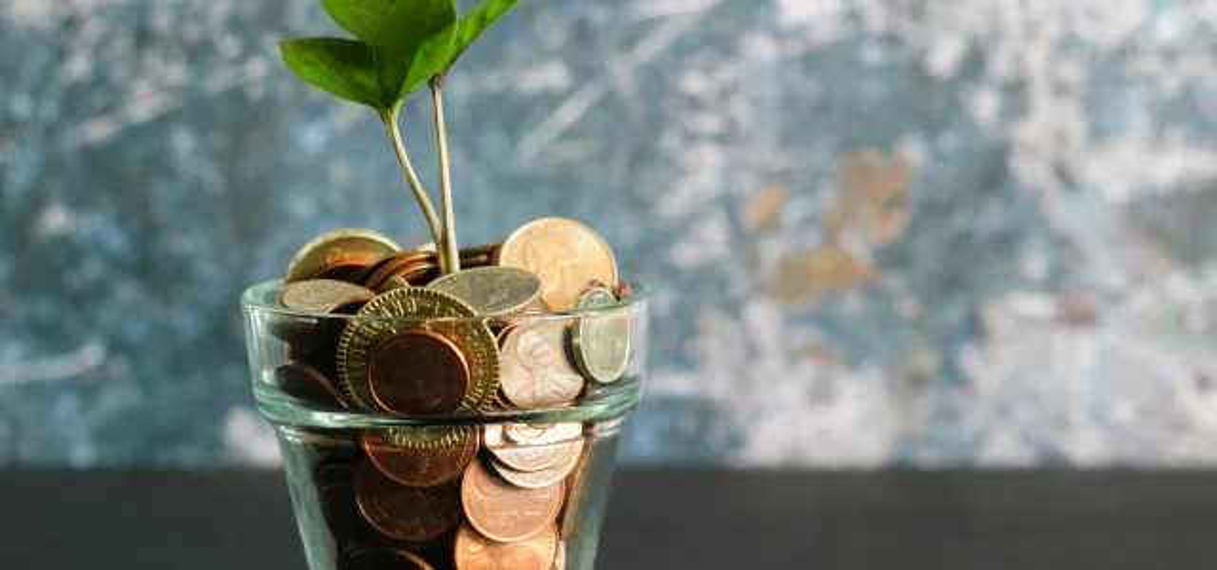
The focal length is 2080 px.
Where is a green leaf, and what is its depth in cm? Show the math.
Location: (335, 67)
Edges: (280, 44), (377, 90)
Size in the image = √((377 - 280)² + (90 - 44)²) = 107 px
Physical size ≈ 1.8 cm
Depth = focal length · physical size / size in the image = 2080 · 1.8 / 107 = 35.0 cm
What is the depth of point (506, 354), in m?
0.32
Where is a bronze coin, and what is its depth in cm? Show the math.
Location: (419, 458)
Edges: (367, 456), (470, 460)
Size in the image = √((470 - 367)² + (460 - 456)²) = 103 px
Physical size ≈ 1.6 cm
Depth = focal length · physical size / size in the image = 2080 · 1.6 / 103 = 32.3 cm
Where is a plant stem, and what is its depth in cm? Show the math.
Location: (445, 181)
Edges: (436, 78), (453, 272)
Size in the image = √((453 - 436)² + (272 - 78)²) = 195 px
Physical size ≈ 3.2 cm
Depth = focal length · physical size / size in the image = 2080 · 3.2 / 195 = 34.1 cm
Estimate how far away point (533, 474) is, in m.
0.33
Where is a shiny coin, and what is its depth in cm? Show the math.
Location: (419, 320)
Edges: (343, 337), (497, 350)
Size in the image = √((497 - 343)² + (350 - 337)²) = 155 px
Physical size ≈ 2.4 cm
Depth = focal length · physical size / size in the image = 2080 · 2.4 / 155 = 32.2 cm
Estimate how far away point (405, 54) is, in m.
0.34
